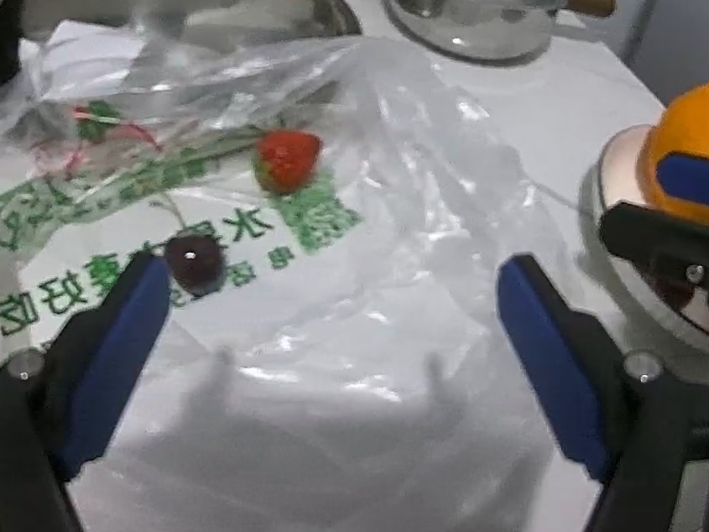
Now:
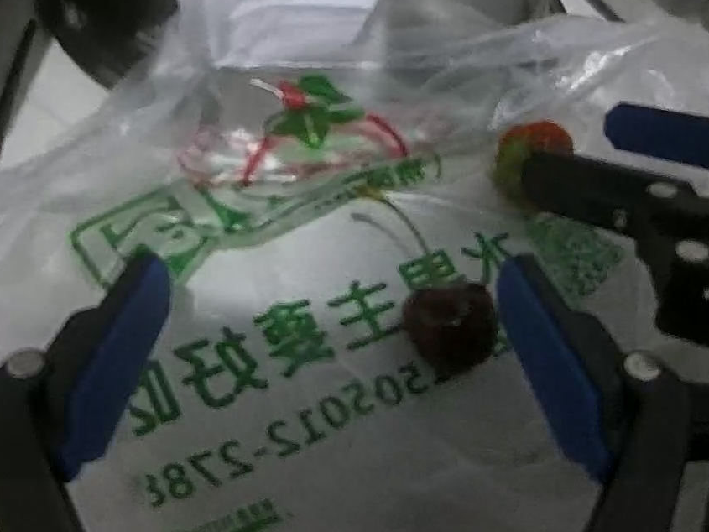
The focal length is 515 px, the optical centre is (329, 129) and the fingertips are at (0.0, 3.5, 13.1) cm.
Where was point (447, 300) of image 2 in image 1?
[188, 244]
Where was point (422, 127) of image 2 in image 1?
[173, 138]
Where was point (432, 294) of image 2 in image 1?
[180, 240]
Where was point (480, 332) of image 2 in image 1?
[213, 266]
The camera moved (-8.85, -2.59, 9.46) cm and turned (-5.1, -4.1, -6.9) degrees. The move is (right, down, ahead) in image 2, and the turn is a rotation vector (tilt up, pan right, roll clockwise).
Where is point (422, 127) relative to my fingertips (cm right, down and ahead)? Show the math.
Same point in image 1: (173, 138)
Lens distortion: small
Corrected for the turn = (173, 138) rotated by (5.1, 4.1, 6.9) degrees = (215, 76)
Shift in x = 215 - 422 = -207 px
Pixels from centre = 215 - 329 = -114 px
Depth = (focal length · move right - pixels from centre · move ahead) / shift = (515 · (-8.85) - (-114) · 9.46) / (-207) = (-4557.75 - (-1078.44)) / (-207) = -3479.31 / (-207) = 16.8 cm
Right of the camera = (x - centre x) · depth / focal length = (422 - 329) · 16.8 / 515 = 3.0 cm
Down from the camera = (y - centre y) · depth / focal length = (127 - 129) · 16.8 / 515 = -0.1 cm
From the fingertips = (right, down, depth) - fingertips = (3.0, -0.1, 16.8) - (0.0, 3.5, 13.1) = (3.0, -3.6, 3.7) cm
Between the fingers? no
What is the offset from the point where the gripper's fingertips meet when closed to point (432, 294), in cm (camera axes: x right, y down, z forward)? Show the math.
Same point in image 1: (180, 240)
Lens distortion: too large to triangulate
Depth ≈ 14.1 cm
Right of the camera ≈ 3.0 cm
Down from the camera ≈ 4.8 cm
From the fingertips = (right, down, depth) - fingertips = (3.0, 4.8, 14.1) - (0.0, 3.5, 13.1) = (3.0, 1.3, 1.0) cm
Between the fingers? maybe
